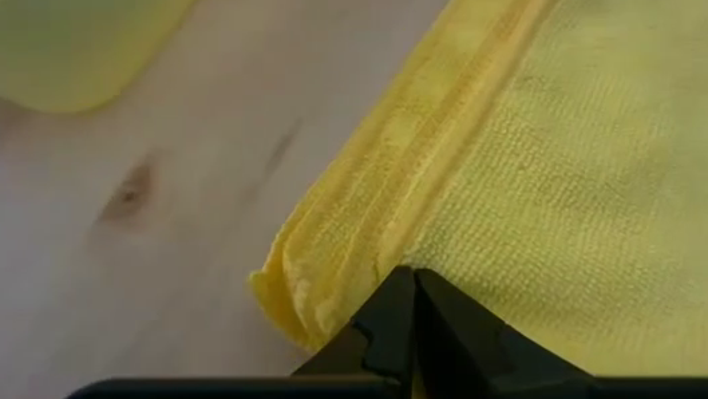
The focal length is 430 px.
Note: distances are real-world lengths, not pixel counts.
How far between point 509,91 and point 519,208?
0.116ft

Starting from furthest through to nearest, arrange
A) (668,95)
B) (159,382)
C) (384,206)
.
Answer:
1. (668,95)
2. (384,206)
3. (159,382)

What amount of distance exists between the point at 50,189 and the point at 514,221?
0.136 metres

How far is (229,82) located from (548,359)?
0.412 feet

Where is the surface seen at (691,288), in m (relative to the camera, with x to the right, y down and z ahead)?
(0.093, 0.025, 0.114)

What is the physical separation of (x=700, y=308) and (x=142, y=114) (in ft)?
0.572

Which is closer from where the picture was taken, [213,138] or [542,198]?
[542,198]

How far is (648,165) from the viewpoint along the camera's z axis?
123mm

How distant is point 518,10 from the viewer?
13.3 cm

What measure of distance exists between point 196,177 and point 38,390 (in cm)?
7.2

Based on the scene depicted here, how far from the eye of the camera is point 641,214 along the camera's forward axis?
0.388ft

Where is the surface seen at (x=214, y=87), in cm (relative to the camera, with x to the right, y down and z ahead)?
(-4.5, -3.6, 14.5)

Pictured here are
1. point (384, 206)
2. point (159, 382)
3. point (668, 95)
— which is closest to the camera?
point (159, 382)

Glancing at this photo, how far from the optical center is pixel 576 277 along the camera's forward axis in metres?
0.110

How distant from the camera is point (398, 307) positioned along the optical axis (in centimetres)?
8.0

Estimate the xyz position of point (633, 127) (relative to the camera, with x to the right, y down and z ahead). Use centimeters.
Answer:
(8.4, -2.2, 12.7)

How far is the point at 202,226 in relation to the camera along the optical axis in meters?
0.133

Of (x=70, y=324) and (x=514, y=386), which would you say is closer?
(x=514, y=386)

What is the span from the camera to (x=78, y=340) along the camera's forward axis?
0.123 metres

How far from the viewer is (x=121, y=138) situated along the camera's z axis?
13.9 centimetres

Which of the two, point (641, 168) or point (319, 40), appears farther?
point (319, 40)

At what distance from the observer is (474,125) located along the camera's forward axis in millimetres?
119

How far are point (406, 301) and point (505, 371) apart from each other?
0.094 feet
